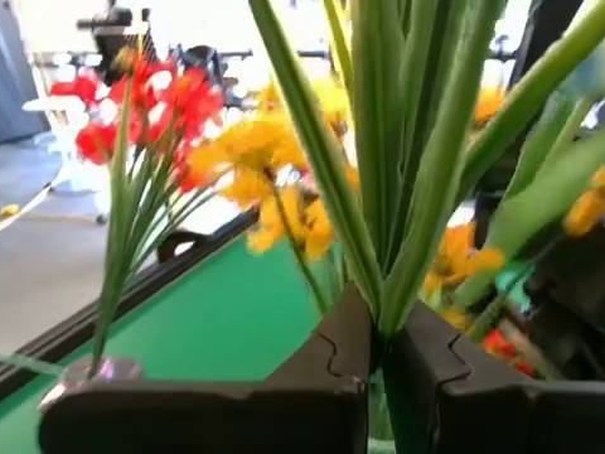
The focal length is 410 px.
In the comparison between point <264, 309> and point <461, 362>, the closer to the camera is point <461, 362>.
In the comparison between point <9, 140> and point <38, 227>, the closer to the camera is point <38, 227>.
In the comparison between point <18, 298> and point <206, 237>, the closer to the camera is point <206, 237>.
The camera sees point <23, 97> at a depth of 4.20 m.
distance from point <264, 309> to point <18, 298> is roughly 2.06 m
